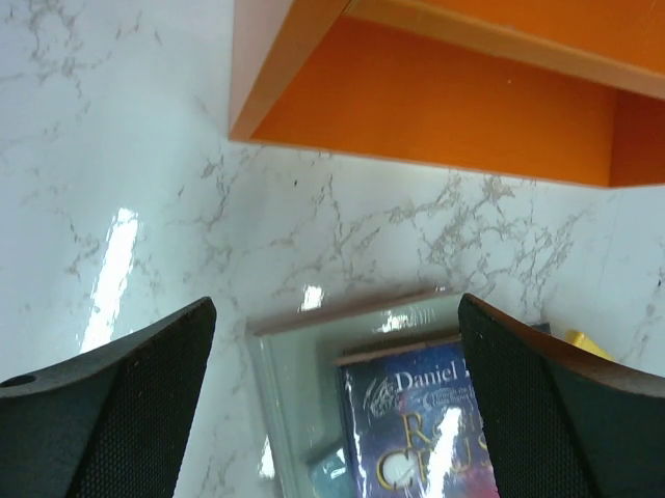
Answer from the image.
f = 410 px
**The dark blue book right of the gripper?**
Yes.

